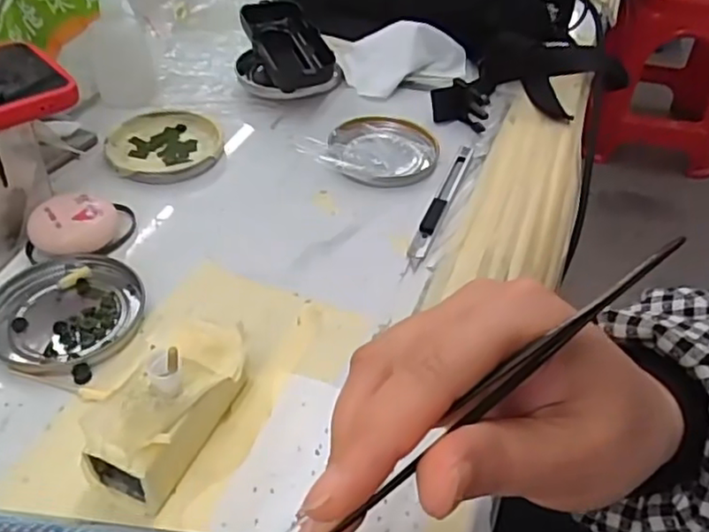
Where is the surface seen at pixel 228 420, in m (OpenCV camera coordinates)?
(-0.060, 0.073, 0.303)

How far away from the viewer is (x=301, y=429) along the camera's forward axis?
302 millimetres

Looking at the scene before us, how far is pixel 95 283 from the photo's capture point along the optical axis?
362 mm

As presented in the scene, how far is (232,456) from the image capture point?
0.290 meters

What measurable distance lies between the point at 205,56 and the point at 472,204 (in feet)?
0.992

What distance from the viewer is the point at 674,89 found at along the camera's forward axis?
2078 mm

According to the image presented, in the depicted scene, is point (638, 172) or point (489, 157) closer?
point (489, 157)

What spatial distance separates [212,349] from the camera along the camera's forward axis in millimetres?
292

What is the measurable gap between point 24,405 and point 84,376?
0.094ft

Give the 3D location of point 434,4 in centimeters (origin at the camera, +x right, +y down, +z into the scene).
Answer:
(8.2, -26.9, 65.9)

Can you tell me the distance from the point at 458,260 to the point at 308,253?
9.2 cm

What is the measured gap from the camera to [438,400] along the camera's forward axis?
0.159m

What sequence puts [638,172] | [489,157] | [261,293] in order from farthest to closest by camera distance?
[638,172], [489,157], [261,293]

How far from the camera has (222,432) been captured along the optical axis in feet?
0.978

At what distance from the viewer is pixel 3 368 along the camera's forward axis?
31.5 centimetres

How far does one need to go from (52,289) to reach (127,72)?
0.734ft

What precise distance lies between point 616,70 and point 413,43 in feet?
0.554

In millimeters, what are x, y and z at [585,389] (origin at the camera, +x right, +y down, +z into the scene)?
(67, 36, 185)

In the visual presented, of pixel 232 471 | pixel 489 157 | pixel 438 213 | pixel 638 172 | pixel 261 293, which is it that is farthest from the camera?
pixel 638 172

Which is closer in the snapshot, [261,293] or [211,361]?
[211,361]

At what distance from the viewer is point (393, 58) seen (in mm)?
554

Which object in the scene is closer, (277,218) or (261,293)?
(261,293)

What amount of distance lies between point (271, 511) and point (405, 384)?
14.1cm
